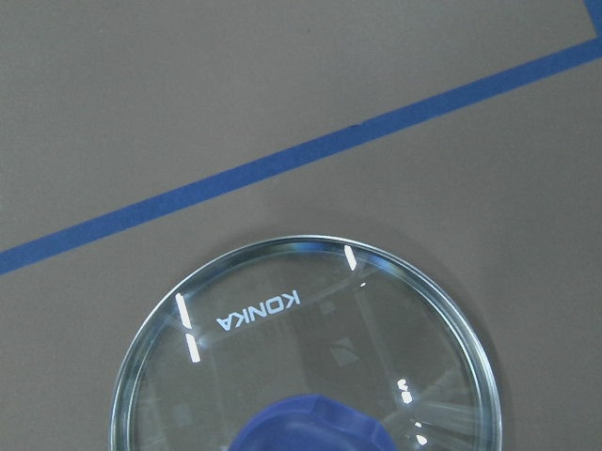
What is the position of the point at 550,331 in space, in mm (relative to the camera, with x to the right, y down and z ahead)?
(120, 50, 210)

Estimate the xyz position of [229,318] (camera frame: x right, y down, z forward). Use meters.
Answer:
(-0.033, 0.043, 0.205)

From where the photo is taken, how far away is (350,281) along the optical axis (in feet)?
0.68

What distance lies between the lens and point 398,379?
8.10 inches

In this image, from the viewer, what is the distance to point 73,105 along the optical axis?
0.21 m

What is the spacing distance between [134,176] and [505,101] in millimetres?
183

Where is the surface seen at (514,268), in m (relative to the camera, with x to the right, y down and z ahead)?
(0.103, 0.020, 0.211)

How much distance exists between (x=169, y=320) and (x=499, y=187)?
17.0 cm

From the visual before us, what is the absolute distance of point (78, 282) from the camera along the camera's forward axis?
0.20 m

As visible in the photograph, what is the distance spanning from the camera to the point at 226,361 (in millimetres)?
204

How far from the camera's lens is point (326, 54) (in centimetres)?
21.2

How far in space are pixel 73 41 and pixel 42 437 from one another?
0.19 m

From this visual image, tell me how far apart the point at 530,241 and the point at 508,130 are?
2.18 inches

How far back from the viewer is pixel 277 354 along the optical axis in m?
0.21

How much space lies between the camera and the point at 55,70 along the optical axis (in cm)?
20.8

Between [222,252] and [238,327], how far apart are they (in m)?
0.04

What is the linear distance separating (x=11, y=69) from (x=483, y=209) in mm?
236

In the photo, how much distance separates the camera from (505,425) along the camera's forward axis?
0.682ft
